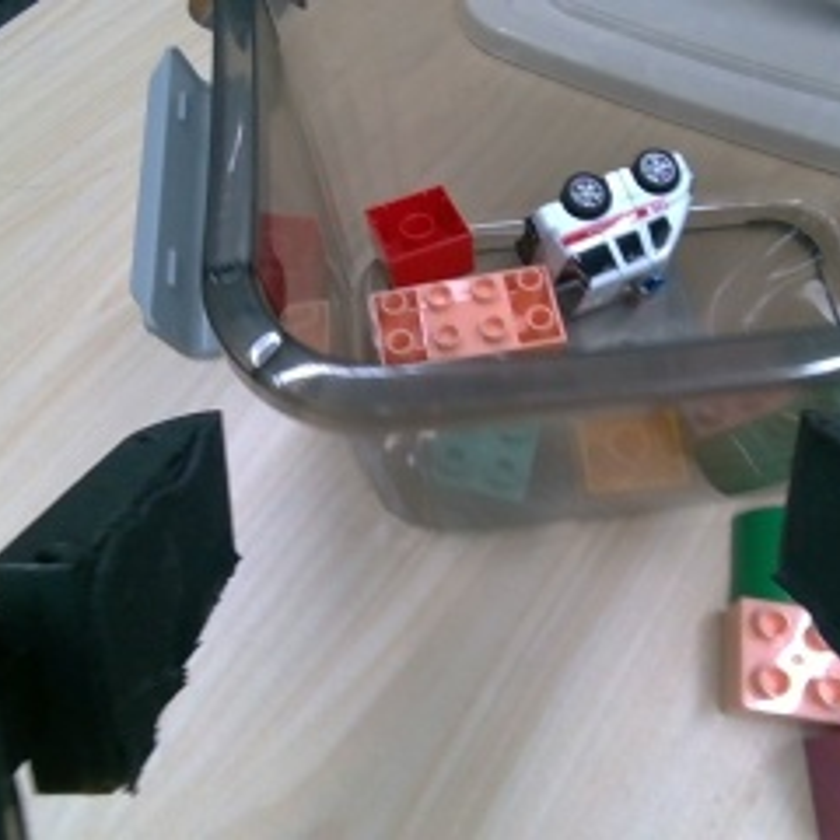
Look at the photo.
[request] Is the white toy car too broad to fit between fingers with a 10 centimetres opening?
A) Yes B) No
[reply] B
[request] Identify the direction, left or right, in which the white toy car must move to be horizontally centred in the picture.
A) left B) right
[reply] A
